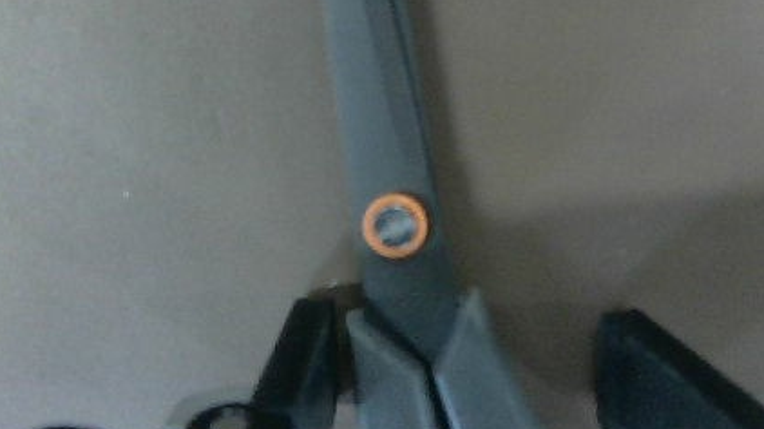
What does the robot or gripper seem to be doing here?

Reaching for or picking up scissors

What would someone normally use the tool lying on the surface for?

It is normally used for cutting things like paper or fabric.

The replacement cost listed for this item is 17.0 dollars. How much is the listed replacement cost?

17.0 dollars

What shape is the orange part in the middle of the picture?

It is a round ring.

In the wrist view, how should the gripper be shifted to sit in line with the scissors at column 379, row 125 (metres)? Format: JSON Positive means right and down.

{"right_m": -0.016, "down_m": -0.057}

